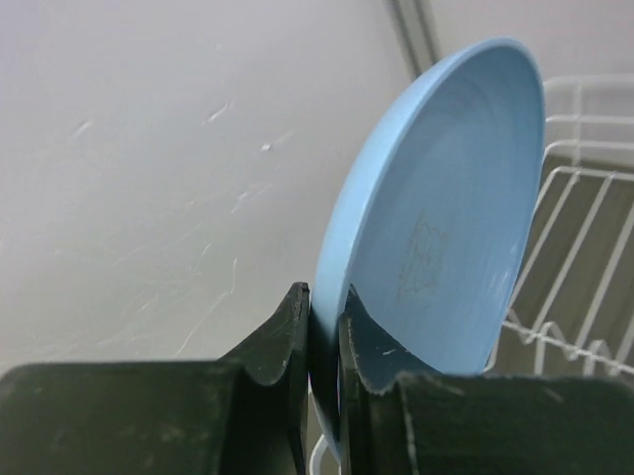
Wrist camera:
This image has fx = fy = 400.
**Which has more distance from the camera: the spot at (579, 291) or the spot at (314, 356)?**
The spot at (579, 291)

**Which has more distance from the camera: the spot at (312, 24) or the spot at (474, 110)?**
The spot at (312, 24)

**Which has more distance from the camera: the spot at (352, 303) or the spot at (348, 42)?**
The spot at (348, 42)

